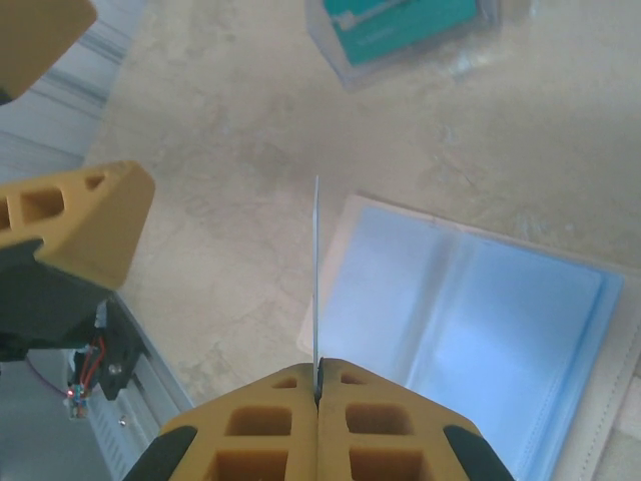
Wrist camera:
**When you look at this photo, can you tell me which of the two, the tray seen at x=401, y=40 or the card holder seen at x=481, y=312, is positioned farther away from the camera that took it?**
The tray.

**The spot at x=412, y=97 — depth?**
24.7 cm.

**Given 29 cm, is the spot at x=616, y=223 nearer the camera than that? Answer yes or no.**
Yes.

